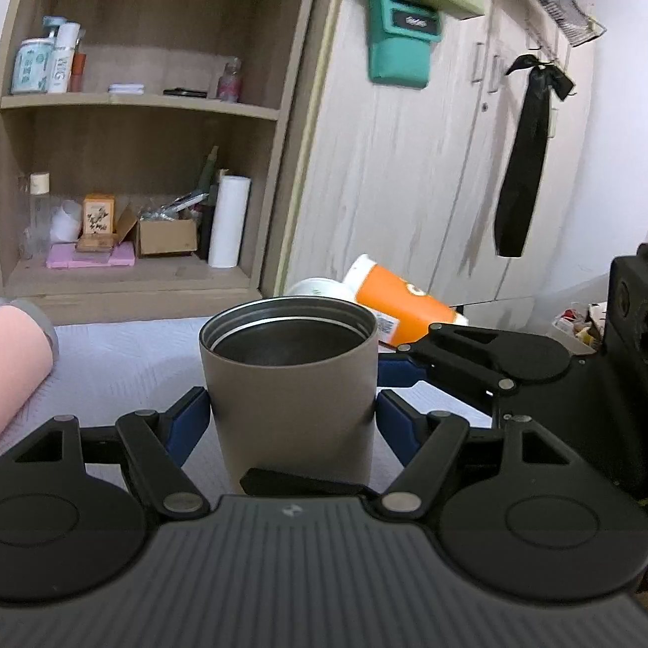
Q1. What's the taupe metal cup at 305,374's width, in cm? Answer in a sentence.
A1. Edge to edge, the taupe metal cup at 305,374 spans 6.0 cm.

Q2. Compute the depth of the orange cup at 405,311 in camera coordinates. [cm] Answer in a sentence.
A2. The range from the camera to the orange cup at 405,311 is 36.6 cm.

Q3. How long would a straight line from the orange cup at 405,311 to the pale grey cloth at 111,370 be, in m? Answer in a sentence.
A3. Taking depth into account, the orange cup at 405,311 and the pale grey cloth at 111,370 are 0.279 m apart.

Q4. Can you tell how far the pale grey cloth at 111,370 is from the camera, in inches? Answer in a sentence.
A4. The z-distance from the camera to the pale grey cloth at 111,370 is 10.6 in.

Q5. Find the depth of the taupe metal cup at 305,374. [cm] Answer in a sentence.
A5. The distance from the camera to the taupe metal cup at 305,374 is 11.5 cm.

